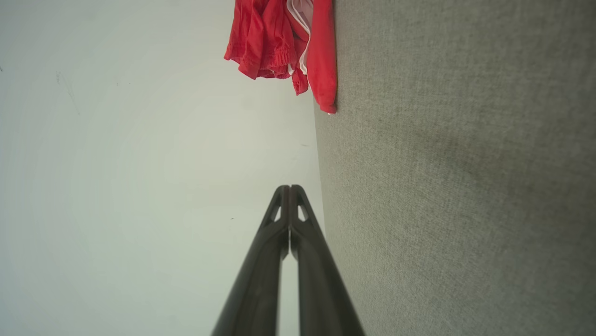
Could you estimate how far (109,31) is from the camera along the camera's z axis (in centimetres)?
42.1

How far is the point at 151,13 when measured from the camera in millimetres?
419

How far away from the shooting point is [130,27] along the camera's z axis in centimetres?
42.4

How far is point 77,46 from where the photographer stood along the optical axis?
42.3cm

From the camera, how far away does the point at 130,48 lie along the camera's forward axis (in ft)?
1.427

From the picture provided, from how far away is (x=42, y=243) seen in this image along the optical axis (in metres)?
0.544

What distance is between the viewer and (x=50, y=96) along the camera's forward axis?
1.455 feet

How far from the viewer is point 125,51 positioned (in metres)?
0.436
